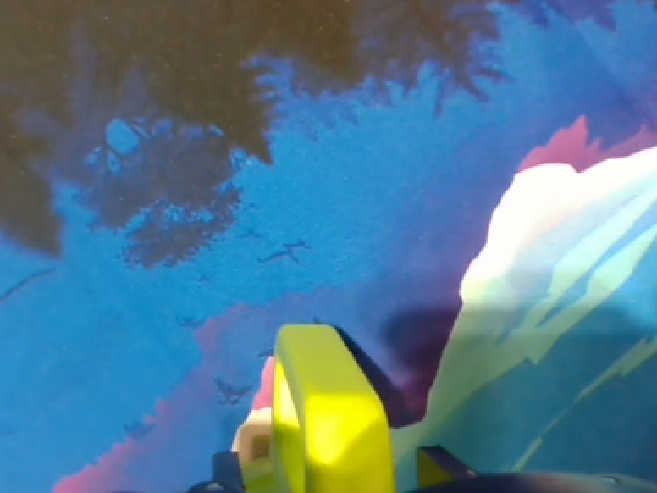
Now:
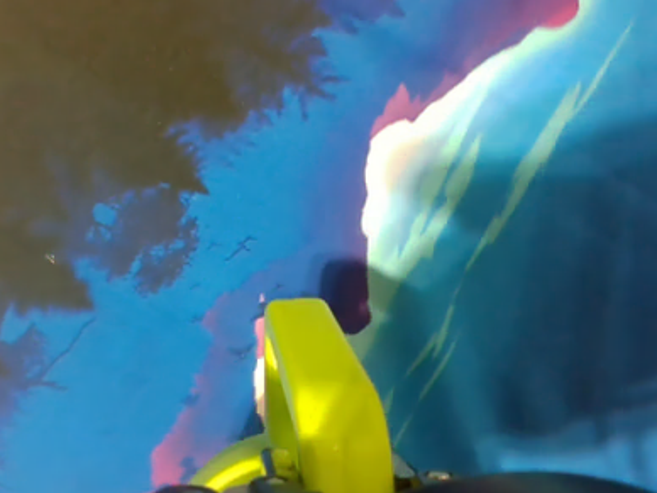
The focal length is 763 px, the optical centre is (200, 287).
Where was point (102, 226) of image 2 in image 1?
[112, 151]
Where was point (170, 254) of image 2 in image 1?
[187, 224]
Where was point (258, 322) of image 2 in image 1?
[268, 361]
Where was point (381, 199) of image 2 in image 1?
[500, 258]
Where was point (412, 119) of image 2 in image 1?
[579, 168]
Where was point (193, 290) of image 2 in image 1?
[200, 283]
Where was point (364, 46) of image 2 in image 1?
[551, 49]
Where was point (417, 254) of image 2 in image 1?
[522, 351]
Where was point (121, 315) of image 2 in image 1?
[89, 280]
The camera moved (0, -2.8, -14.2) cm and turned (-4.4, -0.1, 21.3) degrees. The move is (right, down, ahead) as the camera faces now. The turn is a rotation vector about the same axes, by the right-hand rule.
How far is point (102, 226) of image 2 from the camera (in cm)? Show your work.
Match in image 1: (112, 151)
Lens distortion: small
Without the rotation = (112, 151) rotated by (4.4, 0.1, -21.3) degrees = (57, 133)
Parallax in y = 133 - 226 = -93 px
Pixels from centre = 133 - 287 = -154 px
Depth = (focal length * move down - pixels from centre * move ahead) / parallax = (763 * (-2.8) - (-154) * (-14.2)) / (-93) = (-2136.4 - 2186.8) / (-93) = -4323.2 / (-93) = 46.5 cm
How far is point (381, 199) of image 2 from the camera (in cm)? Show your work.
Match in image 1: (500, 258)
Lens distortion: small
Without the rotation = (500, 258) rotated by (4.4, 0.1, -21.3) degrees = (463, 91)
Parallax in y = 91 - 199 = -108 px
Pixels from centre = 91 - 287 = -196 px
Depth = (focal length * move down - pixels from centre * move ahead) / parallax = (763 * (-2.8) - (-196) * (-14.2)) / (-108) = (-2136.4 - 2783.2) / (-108) = -4919.6 / (-108) = 45.6 cm
